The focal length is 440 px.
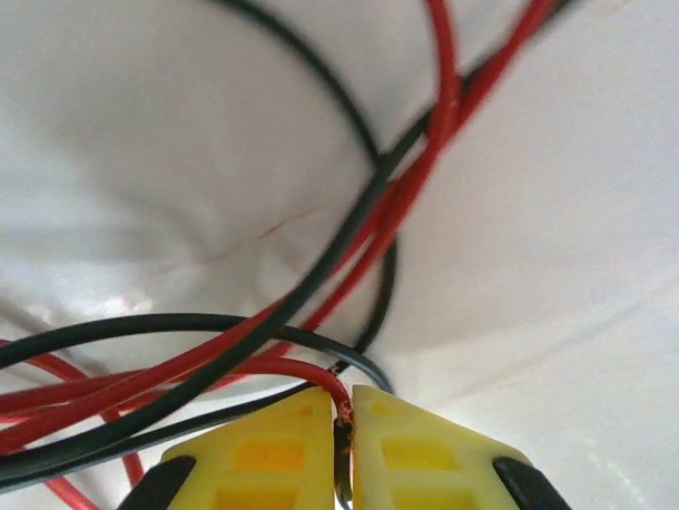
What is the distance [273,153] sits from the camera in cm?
8.1

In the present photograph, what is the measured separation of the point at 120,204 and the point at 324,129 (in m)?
0.040

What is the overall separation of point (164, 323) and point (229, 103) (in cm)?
4.3

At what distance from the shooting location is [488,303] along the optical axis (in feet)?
0.342

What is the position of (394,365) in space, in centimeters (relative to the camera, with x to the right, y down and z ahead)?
(1.3, 2.7, 10.7)

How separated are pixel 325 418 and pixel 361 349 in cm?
2.7

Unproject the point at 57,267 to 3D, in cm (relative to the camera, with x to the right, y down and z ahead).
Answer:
(-5.4, 0.2, 8.2)

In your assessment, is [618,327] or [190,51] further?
[618,327]

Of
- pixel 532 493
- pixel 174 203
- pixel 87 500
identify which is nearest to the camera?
pixel 532 493

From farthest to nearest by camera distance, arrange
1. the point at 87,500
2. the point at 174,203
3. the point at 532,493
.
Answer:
the point at 87,500, the point at 174,203, the point at 532,493

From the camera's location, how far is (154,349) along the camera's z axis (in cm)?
9.4

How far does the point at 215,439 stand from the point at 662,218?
110 millimetres

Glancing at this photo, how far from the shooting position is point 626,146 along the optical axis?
9.4 cm

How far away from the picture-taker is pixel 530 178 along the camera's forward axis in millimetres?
93

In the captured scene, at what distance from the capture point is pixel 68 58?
0.228ft

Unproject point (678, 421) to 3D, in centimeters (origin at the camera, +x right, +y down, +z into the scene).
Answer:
(10.6, 5.2, 13.6)

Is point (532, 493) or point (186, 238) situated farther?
point (186, 238)

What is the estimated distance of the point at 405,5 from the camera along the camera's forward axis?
0.075 m

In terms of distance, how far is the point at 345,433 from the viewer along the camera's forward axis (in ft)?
0.276

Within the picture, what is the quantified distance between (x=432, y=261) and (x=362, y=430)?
41 millimetres

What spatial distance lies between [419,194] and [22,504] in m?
0.117

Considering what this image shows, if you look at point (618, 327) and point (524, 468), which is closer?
point (524, 468)

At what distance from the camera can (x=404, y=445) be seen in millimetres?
71
